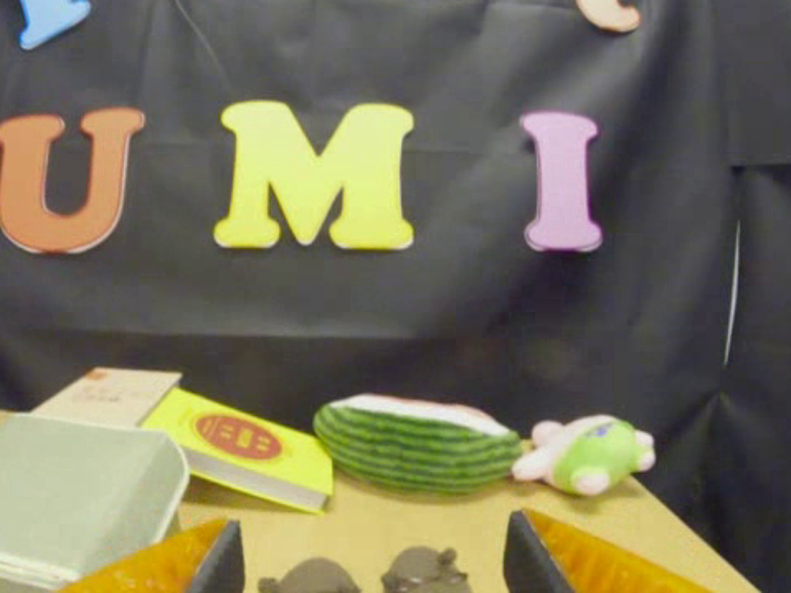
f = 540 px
### Measure longest side of the green striped watermelon cushion. (Unit: cm)
Somewhere around 29.8 centimeters.

### Let me know the depth of the yellow book @ x=243, y=448. (Unit: cm)
It's 71.8 centimeters away.

### Where along the depth axis is the small green-pink plush toy, counting from the camera? (Unit: cm)
Approximately 68.0 centimeters.

### From this vantage point, how far off is the tan book @ x=108, y=393? (Unit: cm)
Depth: 77.0 centimeters.

